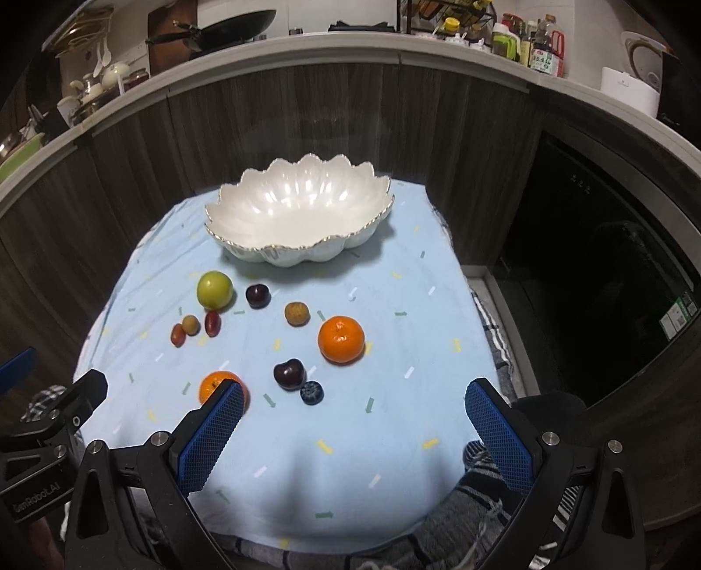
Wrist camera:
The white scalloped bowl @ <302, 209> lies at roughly 18 inches from the camera.
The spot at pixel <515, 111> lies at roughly 19 inches from the camera.
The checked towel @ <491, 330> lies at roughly 12 inches from the camera.
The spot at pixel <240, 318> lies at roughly 12 inches from the camera.
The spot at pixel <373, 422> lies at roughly 9 inches from the camera.
